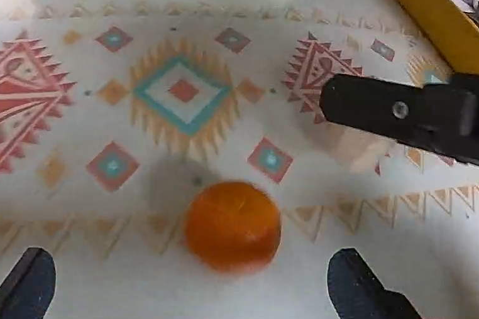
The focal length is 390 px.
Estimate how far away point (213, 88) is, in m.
0.198
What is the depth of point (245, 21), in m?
0.242
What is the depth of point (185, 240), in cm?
13.2
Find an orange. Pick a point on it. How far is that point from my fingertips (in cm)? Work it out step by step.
Where the fingertips would meet: at (191, 246), depth ≈ 13.1 cm
Orange: at (233, 226), depth ≈ 12.1 cm
Forward = object depth - fingertip depth = 12.1 - 13.1 = -1.0 cm
Right of the fingertips ≈ 1.3 cm
Down from the fingertips ≈ -0.9 cm
Total distance = √(forward² + right² + down²) = √((-1.0)² + 1.3² + (-0.9)²) = 1.9 cm
